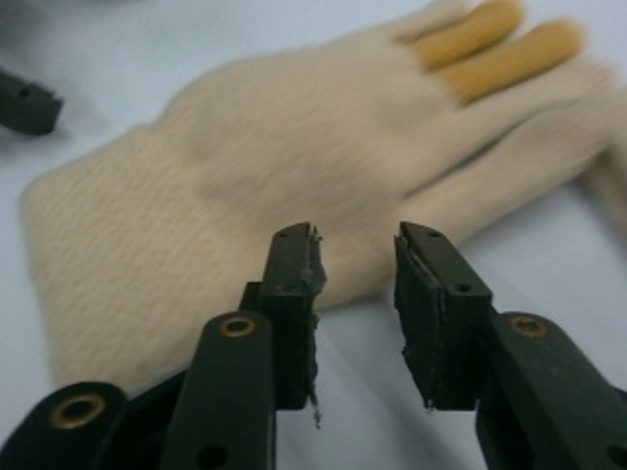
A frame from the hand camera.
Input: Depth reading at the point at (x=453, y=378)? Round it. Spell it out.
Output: Seven centimetres
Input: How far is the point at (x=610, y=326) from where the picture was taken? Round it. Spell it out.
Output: Eleven centimetres
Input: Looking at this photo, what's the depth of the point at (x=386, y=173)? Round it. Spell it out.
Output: Twelve centimetres
